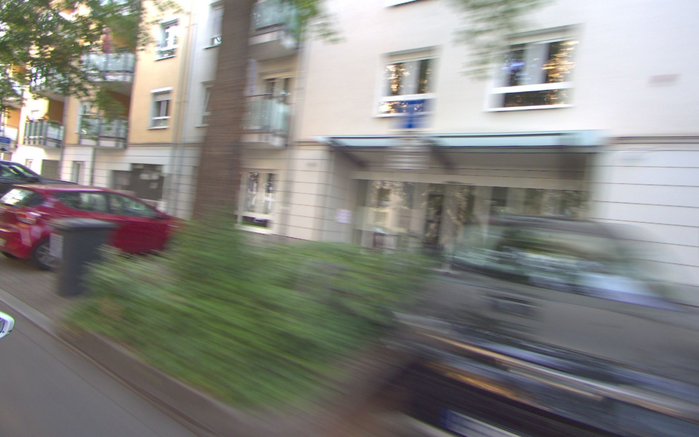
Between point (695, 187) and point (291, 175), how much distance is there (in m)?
9.09

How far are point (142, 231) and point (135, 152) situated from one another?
33.1 feet

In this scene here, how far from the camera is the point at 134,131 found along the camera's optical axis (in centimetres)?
1585

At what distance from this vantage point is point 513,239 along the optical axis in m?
4.05

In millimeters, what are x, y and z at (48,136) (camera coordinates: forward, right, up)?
(19097, -16105, 4692)

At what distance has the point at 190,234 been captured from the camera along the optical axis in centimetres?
358

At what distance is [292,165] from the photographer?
10.9m

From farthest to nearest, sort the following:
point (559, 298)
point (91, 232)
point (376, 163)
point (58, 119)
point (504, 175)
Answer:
point (58, 119) → point (376, 163) → point (504, 175) → point (91, 232) → point (559, 298)

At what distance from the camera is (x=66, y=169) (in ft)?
63.2

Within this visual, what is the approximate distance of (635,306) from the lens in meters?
2.43

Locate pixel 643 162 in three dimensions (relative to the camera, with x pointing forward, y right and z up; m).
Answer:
(6.56, 5.35, 1.15)

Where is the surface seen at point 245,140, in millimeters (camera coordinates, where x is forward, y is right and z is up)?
(3676, -1085, 862)

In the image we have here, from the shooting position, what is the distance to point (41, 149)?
20.9m

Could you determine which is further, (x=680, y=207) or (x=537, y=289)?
(x=680, y=207)

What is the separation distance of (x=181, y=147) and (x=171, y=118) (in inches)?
59.0

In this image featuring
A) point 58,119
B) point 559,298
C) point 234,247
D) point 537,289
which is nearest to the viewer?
point 559,298

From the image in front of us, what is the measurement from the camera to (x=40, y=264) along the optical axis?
6.14 m

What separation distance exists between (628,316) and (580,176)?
23.5 feet

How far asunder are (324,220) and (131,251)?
479 centimetres

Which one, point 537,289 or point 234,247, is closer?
point 537,289

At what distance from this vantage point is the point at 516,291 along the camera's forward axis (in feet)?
7.91

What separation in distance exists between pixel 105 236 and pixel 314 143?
633 cm
